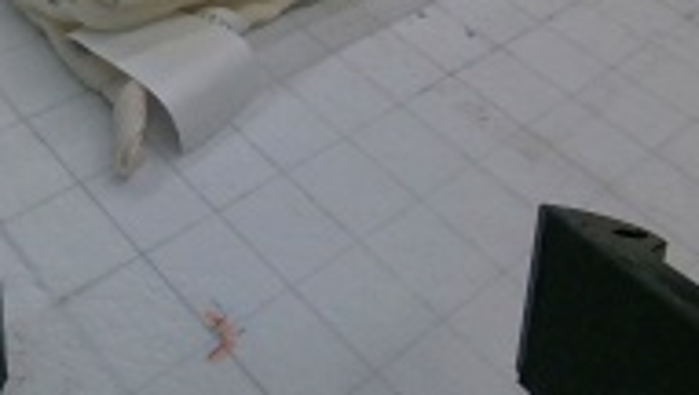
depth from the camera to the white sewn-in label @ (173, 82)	18 centimetres
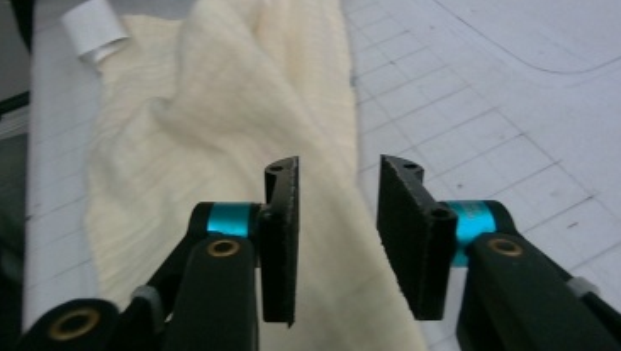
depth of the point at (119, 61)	25 centimetres
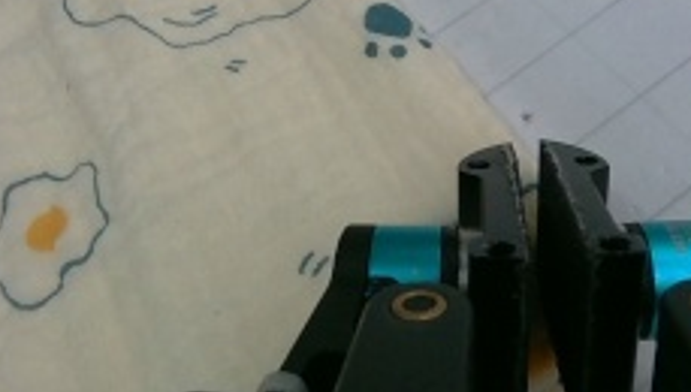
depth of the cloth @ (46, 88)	16 centimetres
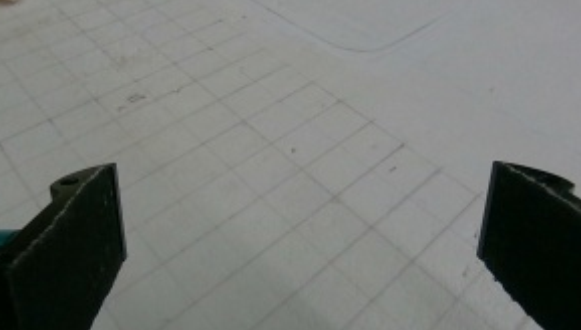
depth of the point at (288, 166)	19 centimetres
